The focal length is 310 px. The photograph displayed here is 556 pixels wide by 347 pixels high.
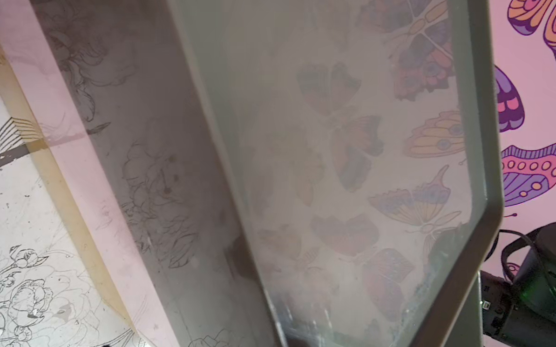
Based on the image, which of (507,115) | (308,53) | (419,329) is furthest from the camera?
(507,115)

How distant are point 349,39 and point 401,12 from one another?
0.032 metres

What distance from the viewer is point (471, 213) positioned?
0.633 feet

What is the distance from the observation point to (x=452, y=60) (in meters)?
0.158

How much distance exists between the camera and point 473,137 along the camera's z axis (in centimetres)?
18.2

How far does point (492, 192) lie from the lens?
0.677 ft

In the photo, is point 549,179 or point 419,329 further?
point 549,179

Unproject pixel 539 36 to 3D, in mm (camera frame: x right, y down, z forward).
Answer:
(386, -193, 586)

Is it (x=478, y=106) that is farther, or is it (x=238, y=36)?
(x=478, y=106)

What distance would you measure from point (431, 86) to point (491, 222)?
98mm

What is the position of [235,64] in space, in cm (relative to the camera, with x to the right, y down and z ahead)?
(-1.1, -2.4, 7.6)

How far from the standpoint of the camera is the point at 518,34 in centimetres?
60.1

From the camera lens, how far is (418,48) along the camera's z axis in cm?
13.9

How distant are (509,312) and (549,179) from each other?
0.307 meters

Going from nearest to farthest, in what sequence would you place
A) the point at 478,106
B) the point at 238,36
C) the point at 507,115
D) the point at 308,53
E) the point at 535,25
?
the point at 238,36 → the point at 308,53 → the point at 478,106 → the point at 535,25 → the point at 507,115

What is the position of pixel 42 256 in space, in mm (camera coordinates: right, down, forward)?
(-172, 56, 198)

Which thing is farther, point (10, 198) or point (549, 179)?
point (549, 179)

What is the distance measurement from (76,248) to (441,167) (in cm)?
24.1

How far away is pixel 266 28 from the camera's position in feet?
0.272

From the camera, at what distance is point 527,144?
621 millimetres

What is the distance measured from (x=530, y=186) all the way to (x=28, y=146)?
734 mm

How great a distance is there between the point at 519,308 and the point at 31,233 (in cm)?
49.4

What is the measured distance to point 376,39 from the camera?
121mm
